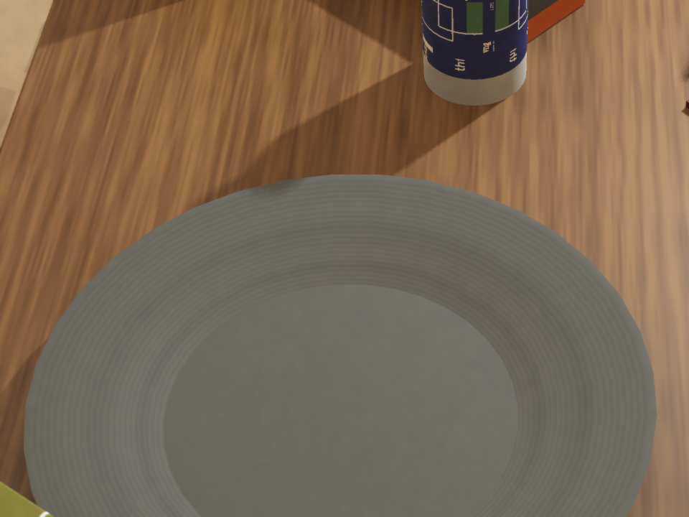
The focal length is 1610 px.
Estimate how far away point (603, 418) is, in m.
0.58
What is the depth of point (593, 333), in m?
0.60
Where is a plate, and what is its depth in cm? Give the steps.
Pixel: (343, 365)
Edge pixels: (45, 345), (644, 345)
Apparent size = 644 - 45 = 599 px
Physical size ≈ 22.4 cm
Distance = focal length * physical size / apparent size = 1610 * 22.4 / 599 = 60.2 cm
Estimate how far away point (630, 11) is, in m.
0.76
